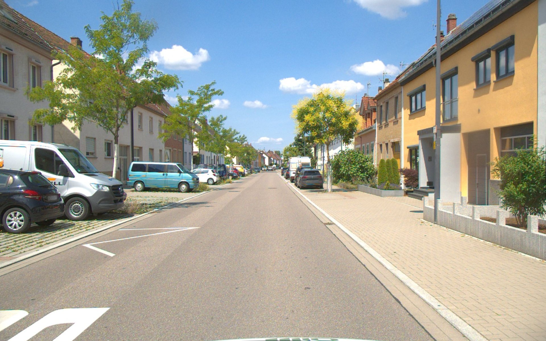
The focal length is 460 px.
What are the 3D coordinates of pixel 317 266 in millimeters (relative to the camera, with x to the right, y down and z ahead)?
(650, 1510, 7390)

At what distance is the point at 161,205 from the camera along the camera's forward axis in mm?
20306

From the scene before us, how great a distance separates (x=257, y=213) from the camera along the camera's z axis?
53.0 feet

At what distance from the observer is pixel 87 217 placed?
44.4ft

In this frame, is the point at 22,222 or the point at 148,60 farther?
the point at 148,60

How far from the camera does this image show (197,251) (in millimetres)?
8835

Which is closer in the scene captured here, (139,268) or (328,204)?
(139,268)

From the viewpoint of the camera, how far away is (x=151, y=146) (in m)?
47.1

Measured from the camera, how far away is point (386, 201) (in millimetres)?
19718

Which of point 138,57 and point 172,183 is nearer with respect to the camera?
point 138,57

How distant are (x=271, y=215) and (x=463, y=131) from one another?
9.88 meters

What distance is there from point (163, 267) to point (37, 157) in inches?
327

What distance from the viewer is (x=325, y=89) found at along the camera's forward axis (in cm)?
2828

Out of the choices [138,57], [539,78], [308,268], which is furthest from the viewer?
[138,57]

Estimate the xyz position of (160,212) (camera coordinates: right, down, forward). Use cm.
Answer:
(-446, 163, 1754)

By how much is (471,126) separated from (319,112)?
10.1m

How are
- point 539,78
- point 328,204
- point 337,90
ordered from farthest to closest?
point 337,90
point 328,204
point 539,78

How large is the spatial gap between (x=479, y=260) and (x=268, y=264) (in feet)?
11.2

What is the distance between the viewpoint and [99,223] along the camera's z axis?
45.0ft

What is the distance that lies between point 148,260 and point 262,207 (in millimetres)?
10329

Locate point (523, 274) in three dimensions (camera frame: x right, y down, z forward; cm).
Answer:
(344, 142, 642)

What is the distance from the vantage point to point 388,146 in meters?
33.8

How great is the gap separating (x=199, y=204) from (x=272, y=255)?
1304 centimetres
